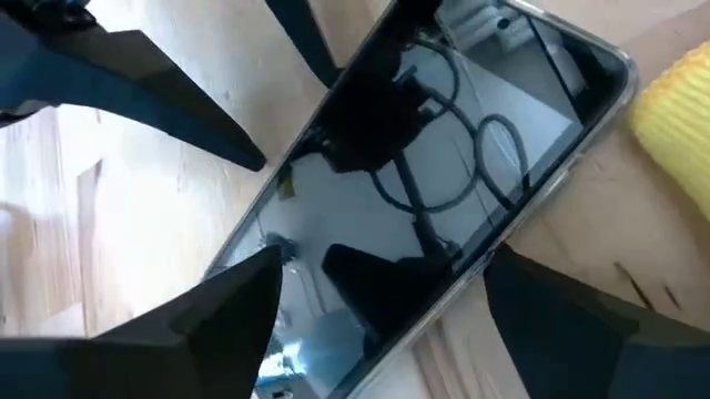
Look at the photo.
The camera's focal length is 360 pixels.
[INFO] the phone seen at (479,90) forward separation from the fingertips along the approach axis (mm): 12
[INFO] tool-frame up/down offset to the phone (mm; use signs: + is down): -49
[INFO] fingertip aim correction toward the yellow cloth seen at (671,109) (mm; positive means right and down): +58, -47
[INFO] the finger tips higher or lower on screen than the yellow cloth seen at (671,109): lower
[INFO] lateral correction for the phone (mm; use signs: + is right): +25
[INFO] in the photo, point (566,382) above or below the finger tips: below
